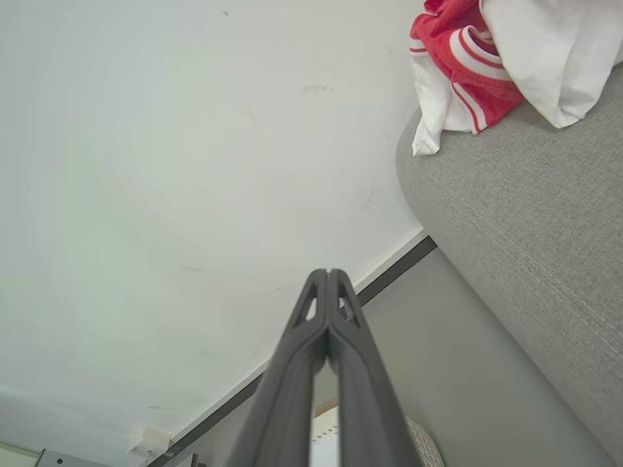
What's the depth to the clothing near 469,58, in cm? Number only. 23.3
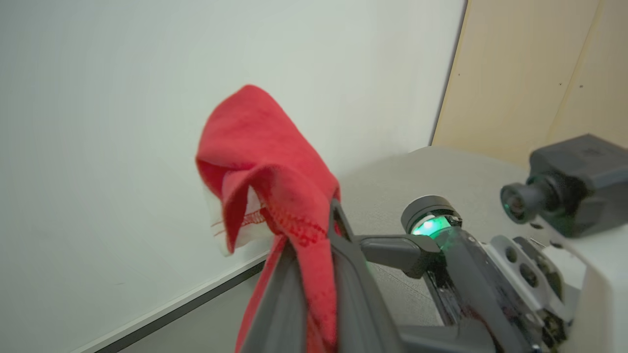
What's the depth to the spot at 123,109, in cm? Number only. 44.2
